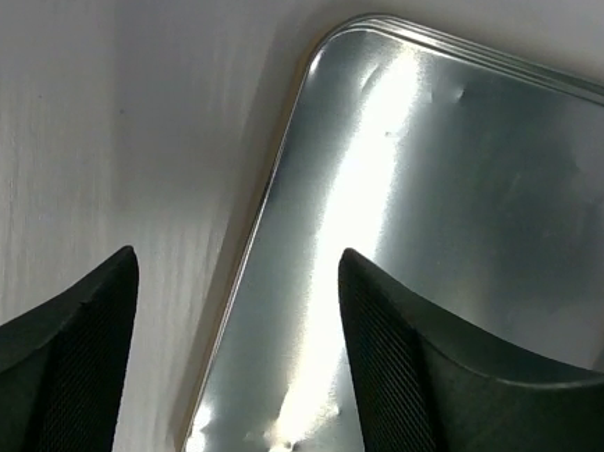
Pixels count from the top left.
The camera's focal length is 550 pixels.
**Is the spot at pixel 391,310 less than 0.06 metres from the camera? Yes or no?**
no

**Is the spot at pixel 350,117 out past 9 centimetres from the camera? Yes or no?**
yes

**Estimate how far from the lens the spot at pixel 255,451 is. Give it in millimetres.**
The depth is 219 millimetres.

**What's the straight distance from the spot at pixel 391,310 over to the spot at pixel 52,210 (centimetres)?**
Estimated: 10.8 centimetres.

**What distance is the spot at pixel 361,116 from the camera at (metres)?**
That's 0.171 metres.

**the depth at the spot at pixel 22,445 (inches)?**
It's about 2.7 inches away.

